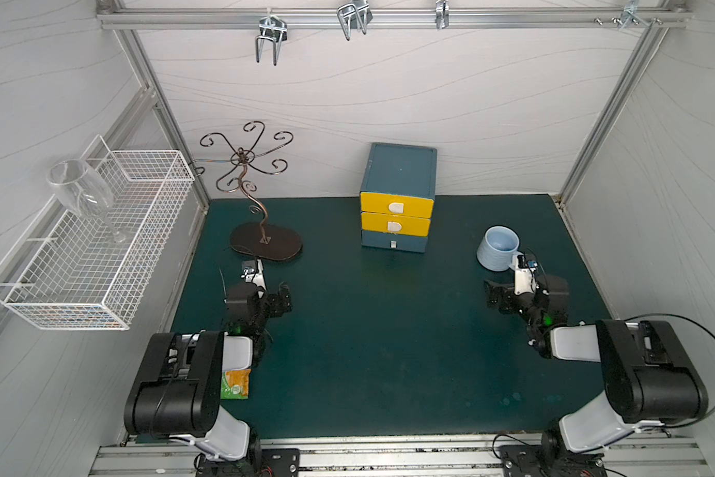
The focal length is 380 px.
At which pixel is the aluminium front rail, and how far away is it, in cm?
(126, 470), 76.3 cm
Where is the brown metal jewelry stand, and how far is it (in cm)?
(253, 239), 110.7 cm
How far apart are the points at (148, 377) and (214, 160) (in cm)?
54.7
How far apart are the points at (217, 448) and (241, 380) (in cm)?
29.1
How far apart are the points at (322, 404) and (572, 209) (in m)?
1.01
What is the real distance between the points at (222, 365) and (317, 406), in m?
0.39
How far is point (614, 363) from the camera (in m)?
0.50
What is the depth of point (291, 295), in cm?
88.7
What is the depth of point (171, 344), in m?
0.50
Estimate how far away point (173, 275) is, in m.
1.10
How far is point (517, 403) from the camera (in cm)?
84.0
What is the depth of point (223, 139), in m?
0.92
